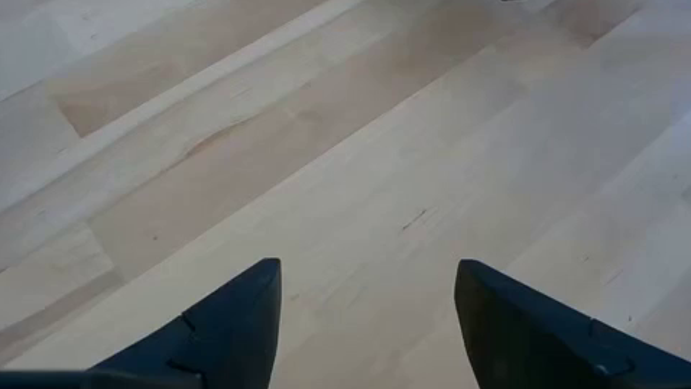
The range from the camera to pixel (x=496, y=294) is 9cm.
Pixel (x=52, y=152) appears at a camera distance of 29cm.
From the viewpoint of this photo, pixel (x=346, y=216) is 32cm away.
